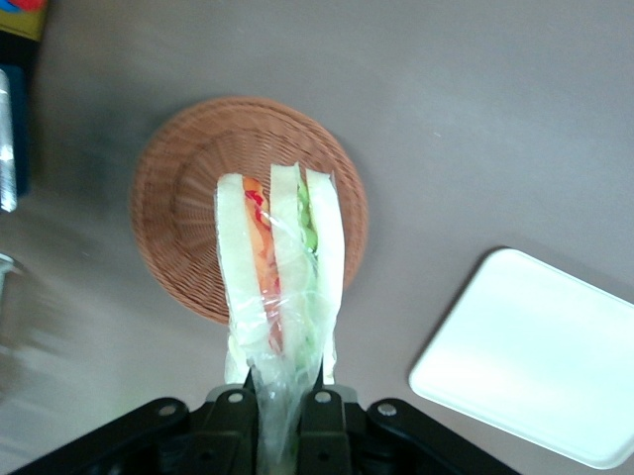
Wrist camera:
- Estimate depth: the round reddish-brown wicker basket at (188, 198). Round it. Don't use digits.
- Twenty inches
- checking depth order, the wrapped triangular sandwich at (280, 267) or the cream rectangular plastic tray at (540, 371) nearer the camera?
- The wrapped triangular sandwich
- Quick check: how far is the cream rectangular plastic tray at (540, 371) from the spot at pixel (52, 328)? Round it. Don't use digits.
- Thirty inches
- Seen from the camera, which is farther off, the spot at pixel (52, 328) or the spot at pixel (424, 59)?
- The spot at pixel (52, 328)
